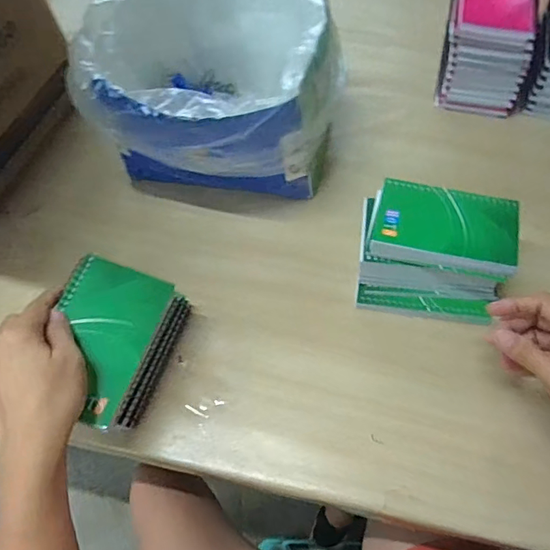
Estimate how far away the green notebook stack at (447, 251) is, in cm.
47.0
